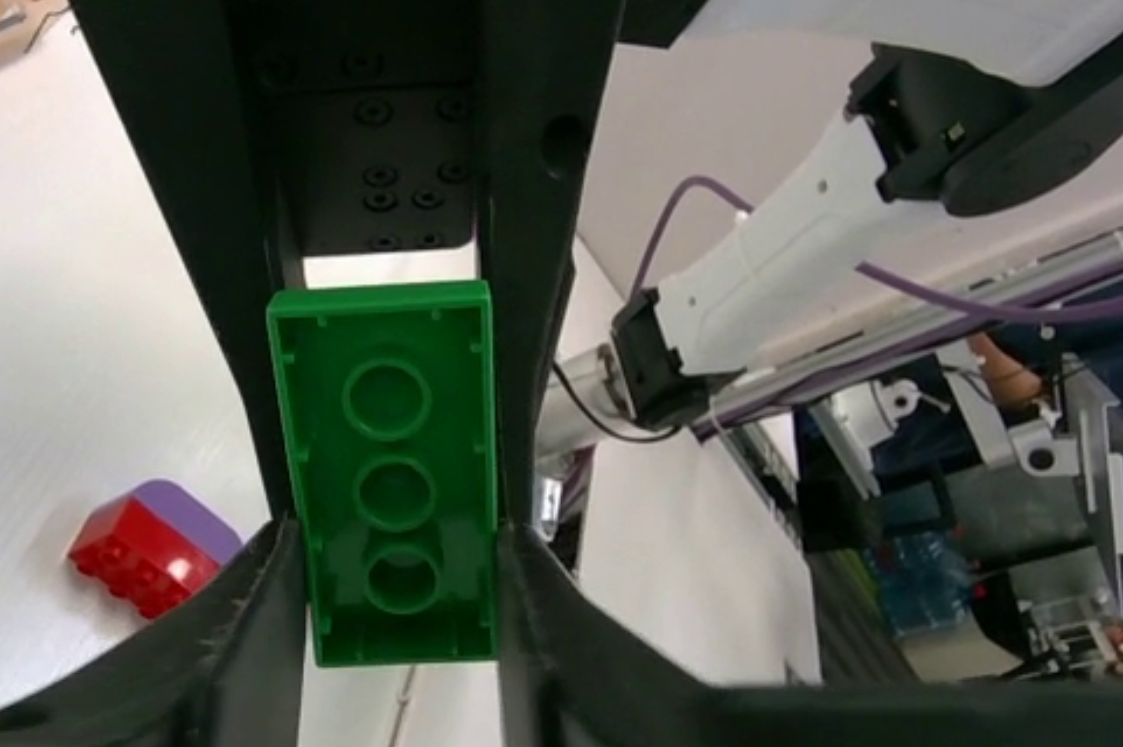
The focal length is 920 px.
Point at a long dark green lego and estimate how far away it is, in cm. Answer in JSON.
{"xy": [379, 365], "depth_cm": 13.4}
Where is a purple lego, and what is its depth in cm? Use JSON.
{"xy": [162, 498], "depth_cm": 37.1}
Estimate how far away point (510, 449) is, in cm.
16.2
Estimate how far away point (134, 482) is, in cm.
40.2
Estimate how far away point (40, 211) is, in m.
0.42
